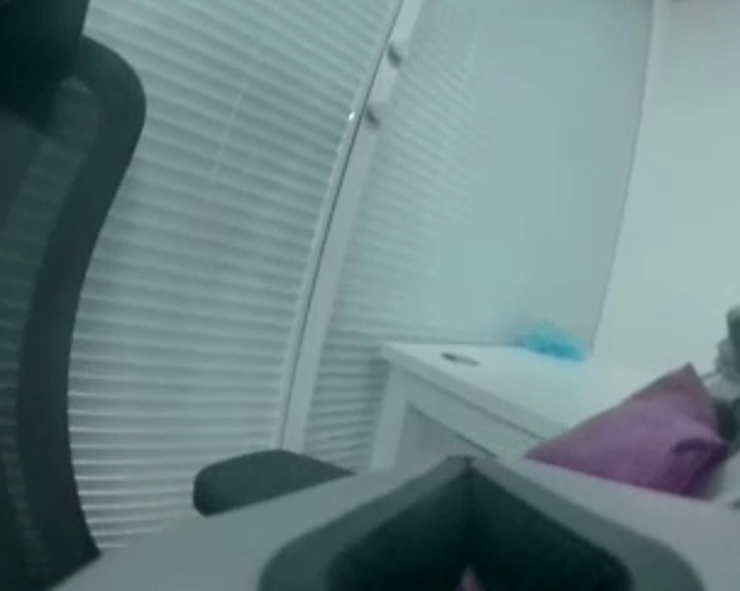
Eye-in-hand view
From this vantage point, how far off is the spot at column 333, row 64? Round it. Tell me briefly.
Around 48 cm.

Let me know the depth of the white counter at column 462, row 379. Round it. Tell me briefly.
47 cm, roughly.

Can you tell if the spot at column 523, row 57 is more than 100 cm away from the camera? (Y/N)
N

